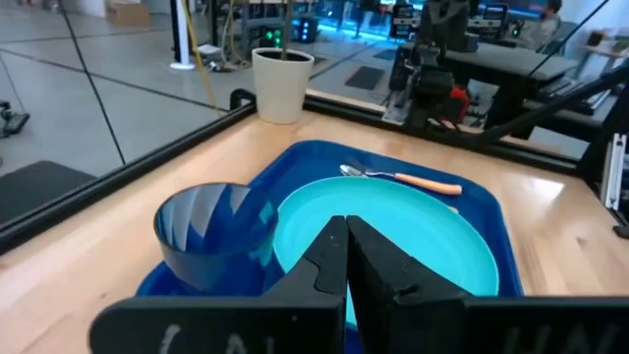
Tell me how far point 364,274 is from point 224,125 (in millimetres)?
600

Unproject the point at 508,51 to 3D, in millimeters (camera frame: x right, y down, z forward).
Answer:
(725, -485, 1188)

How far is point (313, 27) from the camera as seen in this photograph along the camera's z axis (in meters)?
5.420

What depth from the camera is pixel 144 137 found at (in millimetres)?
2358

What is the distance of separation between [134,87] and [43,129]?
44.92 inches

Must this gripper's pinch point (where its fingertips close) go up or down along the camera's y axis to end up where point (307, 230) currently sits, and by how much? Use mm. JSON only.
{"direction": "down", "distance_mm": 43}

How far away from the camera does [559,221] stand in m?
0.519

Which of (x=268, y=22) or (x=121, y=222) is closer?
(x=121, y=222)

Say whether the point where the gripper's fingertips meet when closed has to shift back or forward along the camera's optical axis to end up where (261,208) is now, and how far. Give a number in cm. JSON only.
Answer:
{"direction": "forward", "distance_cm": 16.3}

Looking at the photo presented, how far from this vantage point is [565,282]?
396 mm

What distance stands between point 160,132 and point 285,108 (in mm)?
2139

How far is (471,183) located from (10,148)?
8.722 ft

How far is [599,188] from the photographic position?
2.086 feet

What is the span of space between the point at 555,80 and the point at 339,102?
2.499 feet

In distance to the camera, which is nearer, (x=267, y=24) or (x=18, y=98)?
(x=18, y=98)

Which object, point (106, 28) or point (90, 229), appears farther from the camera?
point (106, 28)

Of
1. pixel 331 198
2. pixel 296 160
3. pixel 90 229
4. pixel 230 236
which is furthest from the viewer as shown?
pixel 296 160

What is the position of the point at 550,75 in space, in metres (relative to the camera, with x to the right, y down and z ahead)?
(0.680, -0.304, 0.912)

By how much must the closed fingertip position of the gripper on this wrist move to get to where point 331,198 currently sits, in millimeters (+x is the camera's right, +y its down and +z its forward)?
(11, 6, 340)

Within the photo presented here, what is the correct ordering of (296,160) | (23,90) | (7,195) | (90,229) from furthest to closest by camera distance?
(23,90), (7,195), (296,160), (90,229)

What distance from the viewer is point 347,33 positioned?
539.6 cm

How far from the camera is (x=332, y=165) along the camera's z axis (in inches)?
22.31

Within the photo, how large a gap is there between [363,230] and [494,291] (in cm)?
30.3

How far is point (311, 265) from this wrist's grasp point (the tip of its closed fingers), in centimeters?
4.1

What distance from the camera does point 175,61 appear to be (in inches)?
164.92

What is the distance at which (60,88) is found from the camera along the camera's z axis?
9.560ft

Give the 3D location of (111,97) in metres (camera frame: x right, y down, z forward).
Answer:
(-1.893, -0.759, 2.908)
